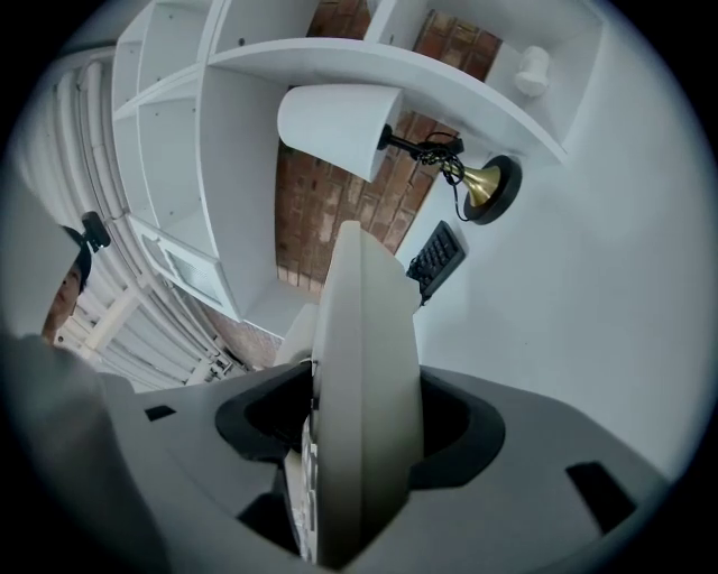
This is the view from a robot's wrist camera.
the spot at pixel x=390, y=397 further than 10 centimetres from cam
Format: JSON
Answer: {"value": false}
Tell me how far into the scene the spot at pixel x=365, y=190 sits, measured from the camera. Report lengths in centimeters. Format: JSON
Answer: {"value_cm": 47.3}
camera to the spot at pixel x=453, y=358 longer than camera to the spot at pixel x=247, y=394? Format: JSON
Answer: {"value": true}
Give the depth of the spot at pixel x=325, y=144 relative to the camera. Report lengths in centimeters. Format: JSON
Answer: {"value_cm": 21.1}
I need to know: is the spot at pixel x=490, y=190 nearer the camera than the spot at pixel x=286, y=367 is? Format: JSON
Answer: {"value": false}
